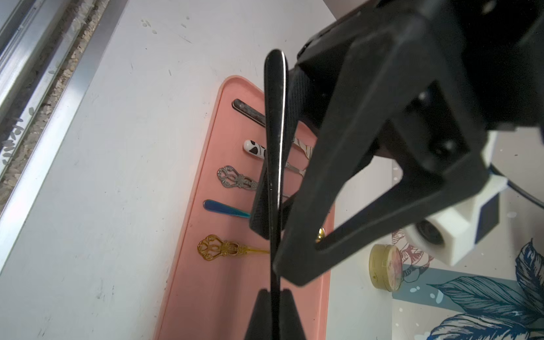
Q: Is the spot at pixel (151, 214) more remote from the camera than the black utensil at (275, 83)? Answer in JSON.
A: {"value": true}
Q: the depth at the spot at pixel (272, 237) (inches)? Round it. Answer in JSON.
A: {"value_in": 4}
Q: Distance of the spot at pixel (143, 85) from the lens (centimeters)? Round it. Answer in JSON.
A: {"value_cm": 23}
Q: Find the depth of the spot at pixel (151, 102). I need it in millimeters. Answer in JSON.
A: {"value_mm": 230}
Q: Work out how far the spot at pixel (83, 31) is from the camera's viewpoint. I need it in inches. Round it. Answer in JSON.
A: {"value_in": 8}
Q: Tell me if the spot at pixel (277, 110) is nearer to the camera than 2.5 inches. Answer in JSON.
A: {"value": false}
